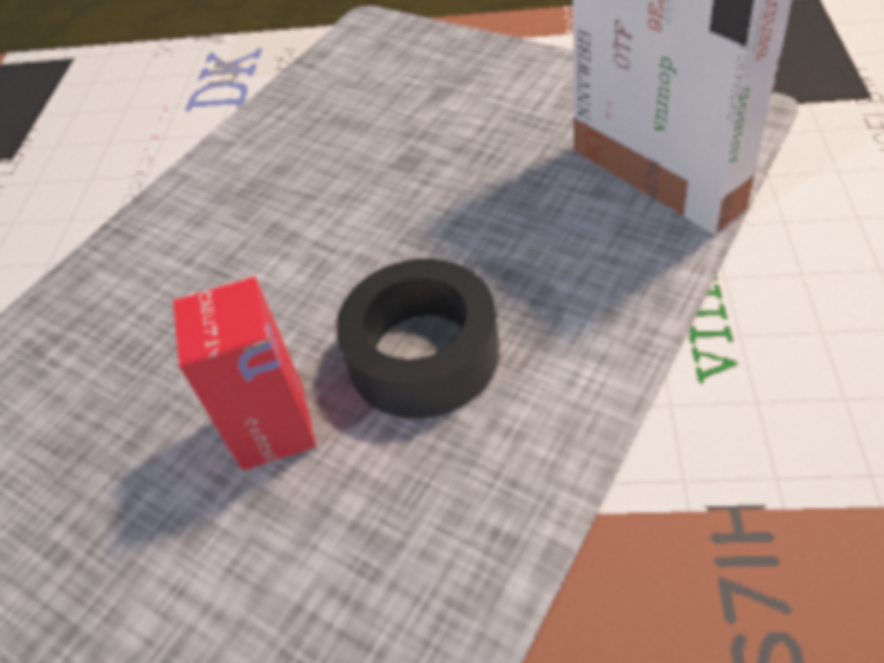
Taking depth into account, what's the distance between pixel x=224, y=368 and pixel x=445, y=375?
roughly 2.4 in
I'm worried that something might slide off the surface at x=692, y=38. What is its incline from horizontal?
roughly 90°
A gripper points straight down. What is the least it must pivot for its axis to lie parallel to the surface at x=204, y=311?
roughly 90°
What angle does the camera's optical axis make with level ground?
roughly 50°
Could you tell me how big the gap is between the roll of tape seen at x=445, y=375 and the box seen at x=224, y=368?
roughly 0.6 in
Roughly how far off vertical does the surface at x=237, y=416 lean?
roughly 0°
